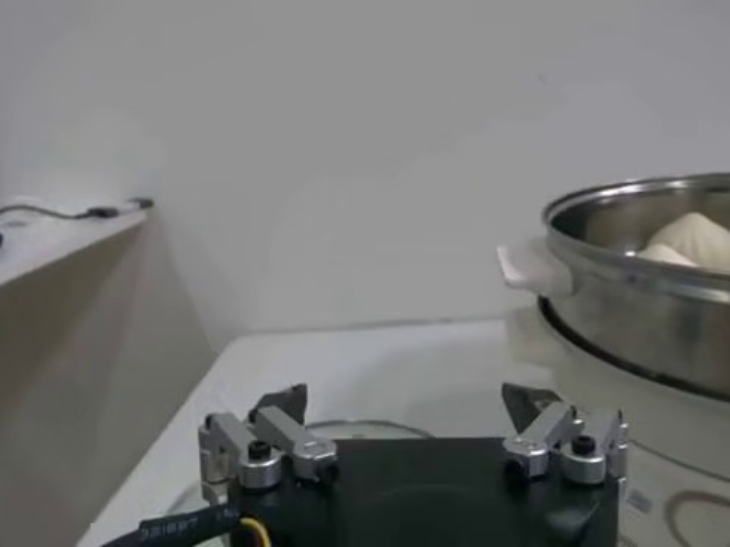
[request] So how far away from us is pixel (369, 28) in this picture? Use a full sentence.
[reply] Looking through the camera, pixel (369, 28) is about 0.600 metres away.
[request] How far does pixel (171, 24) lie from the point of view of this shot? Use a full sentence.
[reply] The camera sees pixel (171, 24) at a depth of 0.618 metres.
[request] Pixel (723, 335): less than 0.2 metres from camera? (yes/no)
[reply] No.
[request] camera to pixel (91, 348) distance pls
Use a full sentence.
[reply] From the look of it, pixel (91, 348) is 0.772 metres from the camera.
